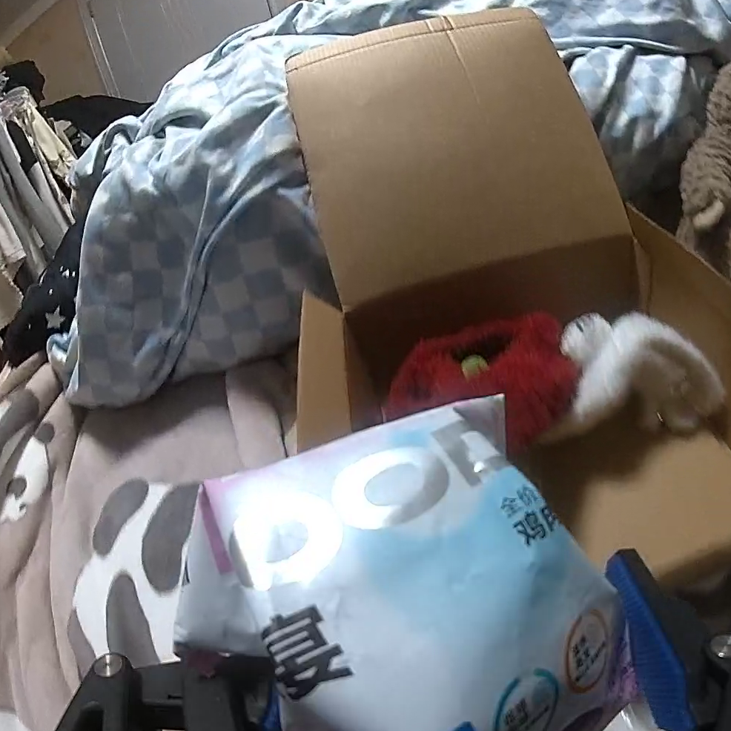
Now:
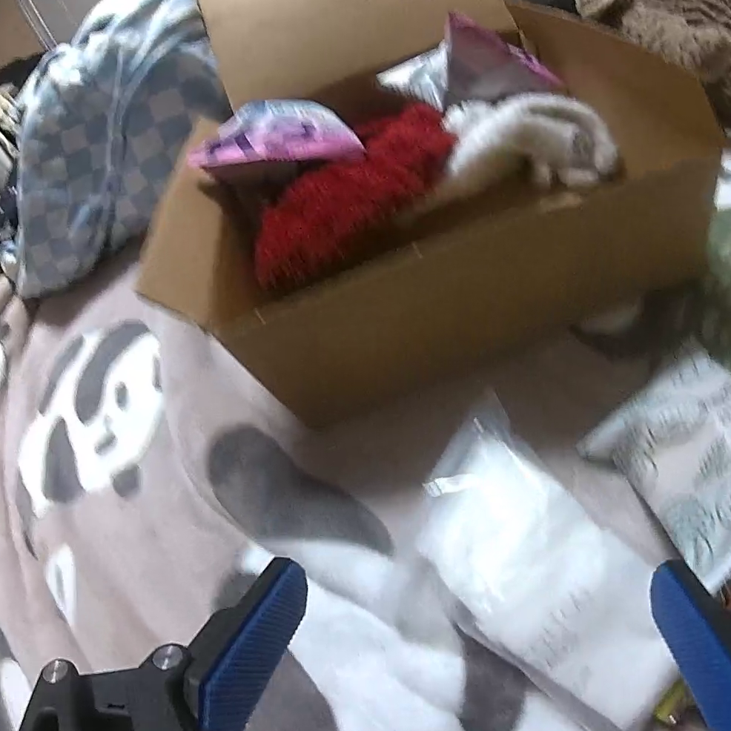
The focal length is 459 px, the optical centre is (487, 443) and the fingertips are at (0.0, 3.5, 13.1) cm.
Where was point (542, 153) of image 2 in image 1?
[653, 392]
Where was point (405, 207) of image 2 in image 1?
[531, 440]
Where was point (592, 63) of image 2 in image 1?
[704, 297]
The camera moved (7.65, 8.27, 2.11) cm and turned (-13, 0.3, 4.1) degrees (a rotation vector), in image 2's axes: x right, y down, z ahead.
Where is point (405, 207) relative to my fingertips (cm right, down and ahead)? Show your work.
Match in image 1: (531, 440)
Lens distortion: too large to triangulate
Estimated depth ≈ 21.6 cm
Right of the camera ≈ -4.3 cm
Down from the camera ≈ -12.4 cm
Offset = (right, down, depth) - fingertips = (-4.3, -12.4, 21.6) - (0.0, 3.5, 13.1) = (-4.3, -15.9, 8.5) cm
Between the fingers? no
